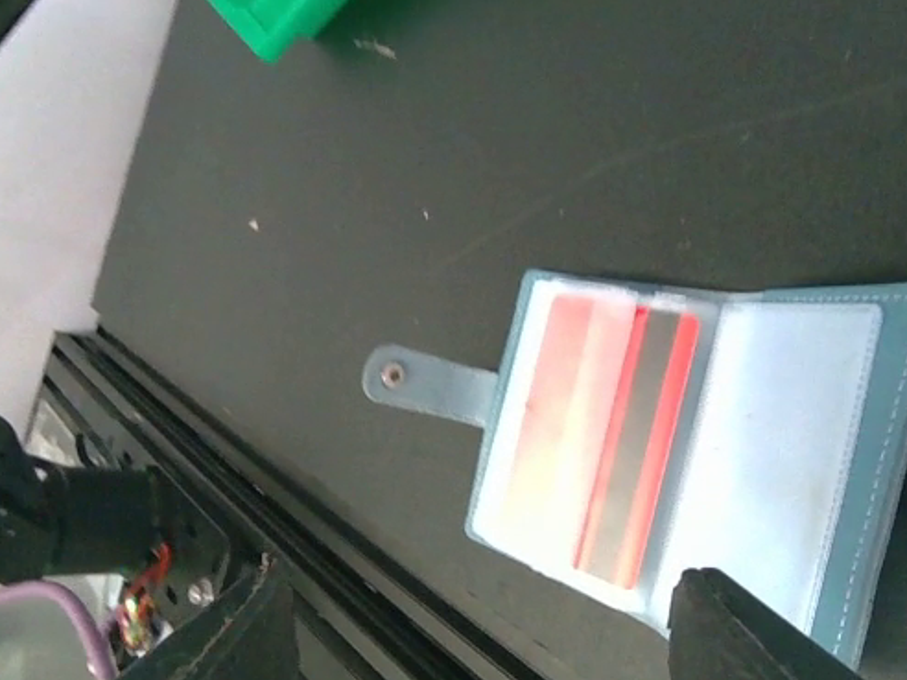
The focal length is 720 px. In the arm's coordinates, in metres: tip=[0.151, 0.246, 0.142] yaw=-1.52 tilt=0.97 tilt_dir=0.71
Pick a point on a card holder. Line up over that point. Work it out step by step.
Card holder: pixel (673, 428)
Spot straight below the gripper: (774, 581)
Offset right in the picture ≈ -0.033 m
Offset up in the picture ≈ 0.043 m
Picture right, in the arm's axes = (cos(yaw), sin(yaw)) = (cos(-1.52), sin(-1.52)) = (0.051, -0.999)
Picture up, in the arm's axes = (-sin(yaw), cos(yaw)) = (0.999, 0.051)
Move = offset right * picture right + offset up * picture up = -0.033 * (0.051, -0.999) + 0.043 * (0.999, 0.051) = (0.041, 0.035) m
Target = tip + move = (0.151, 0.246) + (0.041, 0.035) = (0.192, 0.281) m
Distance to move = sqrt(0.041^2 + 0.035^2) = 0.054 m
Lined up already (within 0.02 m)? 0.054 >= 0.02, so no
